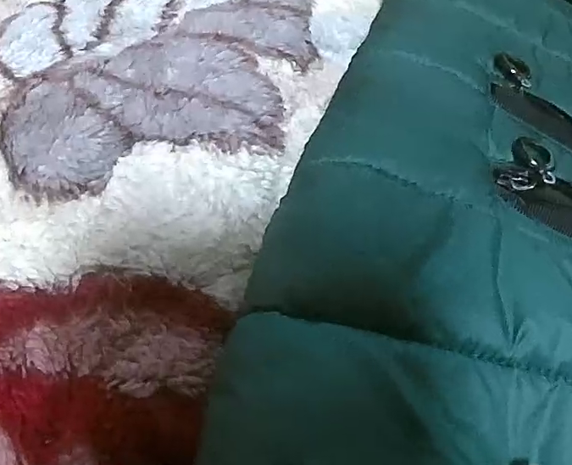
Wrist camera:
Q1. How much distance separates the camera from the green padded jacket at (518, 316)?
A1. Approx. 0.109 m.

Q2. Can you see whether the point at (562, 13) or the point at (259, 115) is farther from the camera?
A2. The point at (562, 13).

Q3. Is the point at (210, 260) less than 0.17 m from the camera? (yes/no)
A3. Yes.

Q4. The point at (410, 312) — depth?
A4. Approx. 0.107 m.

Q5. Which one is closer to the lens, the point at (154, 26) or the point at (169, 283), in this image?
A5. The point at (169, 283).

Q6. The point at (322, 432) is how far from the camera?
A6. Approx. 0.093 m.

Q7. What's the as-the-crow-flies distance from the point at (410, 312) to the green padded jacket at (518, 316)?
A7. Approx. 0.027 m.

